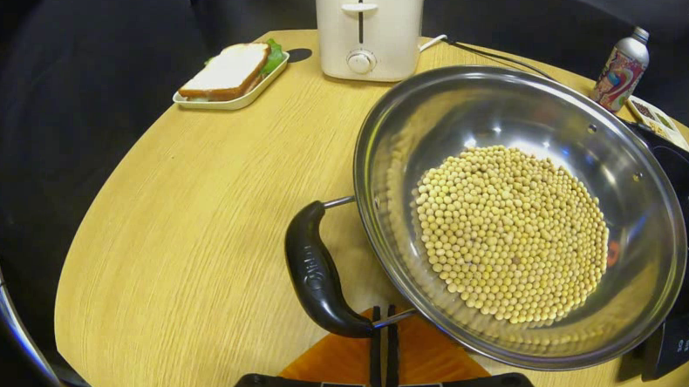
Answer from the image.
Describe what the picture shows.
A shiny metal pan with a black handle holds many small, round, yellowish beans, with a white toaster, a sandwich on a small tray and a patterned bottle around a light wooden table.
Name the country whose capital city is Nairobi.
Nairobi is the capital of Kenya.
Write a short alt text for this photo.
A steel pan of round, pale yellow beans sits by a wooden table with a toaster and a sandwich on it.
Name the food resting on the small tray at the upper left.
A sandwich
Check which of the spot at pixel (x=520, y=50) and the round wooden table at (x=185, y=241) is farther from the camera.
The farther one is the spot at pixel (x=520, y=50).
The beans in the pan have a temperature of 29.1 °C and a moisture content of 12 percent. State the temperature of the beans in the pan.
The beans are at 29.1 °C.
